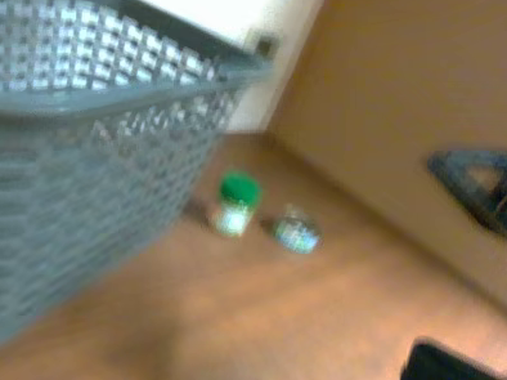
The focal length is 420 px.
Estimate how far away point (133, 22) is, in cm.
59.0
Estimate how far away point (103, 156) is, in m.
0.31
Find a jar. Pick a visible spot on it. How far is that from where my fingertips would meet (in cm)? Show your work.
Where the fingertips would meet: pixel (197, 366), depth ~ 9.5 cm
Jar: pixel (239, 199), depth ~ 64.6 cm
Forward = object depth - fingertip depth = 64.6 - 9.5 = 55.1 cm
Right of the fingertips ~ 5.9 cm
Down from the fingertips ~ -6.4 cm
Straight-line distance = sqrt(forward**2 + right**2 + down**2) = sqrt(55.1**2 + 5.9**2 + (-6.4)**2) = 55.8 cm
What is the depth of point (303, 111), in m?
1.10
